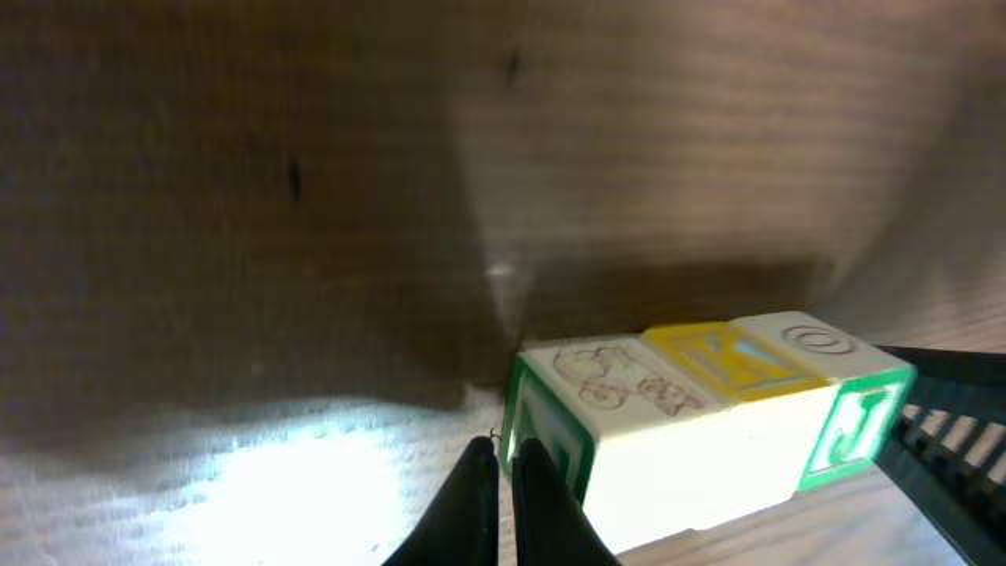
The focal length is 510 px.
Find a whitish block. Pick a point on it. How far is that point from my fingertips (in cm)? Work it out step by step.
Where the fingertips would meet: pixel (501, 465), depth ≈ 9.5 cm
Whitish block: pixel (871, 376), depth ≈ 11.0 cm
Ahead = object depth − fingertip depth = 11.0 − 9.5 = 1.5 cm
Right of the fingertips ≈ 8.0 cm
Down from the fingertips ≈ -1.4 cm
Straight-line distance = √(ahead² + right² + down²) = √(1.5² + 8.0² + (-1.4)²) = 8.3 cm
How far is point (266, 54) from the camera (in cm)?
6.8
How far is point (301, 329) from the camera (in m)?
0.084
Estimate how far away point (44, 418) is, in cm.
7.3
